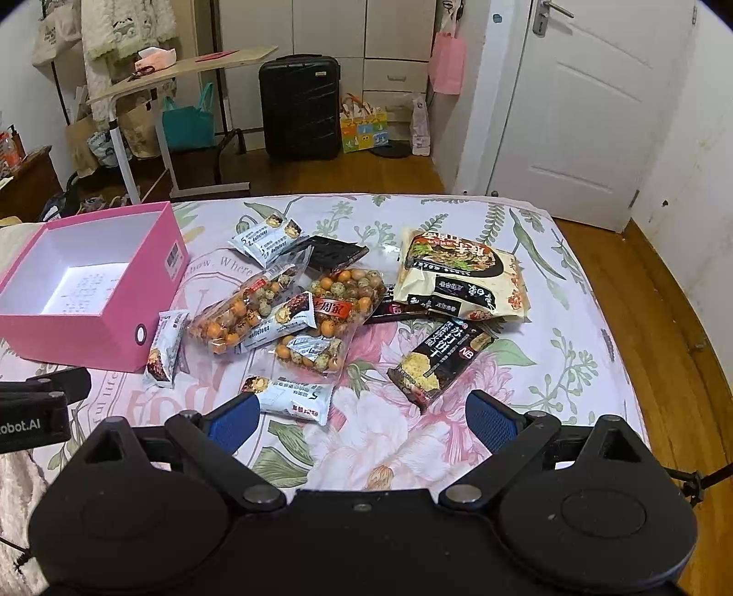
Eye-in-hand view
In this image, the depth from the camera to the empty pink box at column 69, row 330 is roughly 283 mm.
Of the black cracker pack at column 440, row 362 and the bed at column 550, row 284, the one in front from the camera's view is the black cracker pack.
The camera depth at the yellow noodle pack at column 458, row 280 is 368 mm.
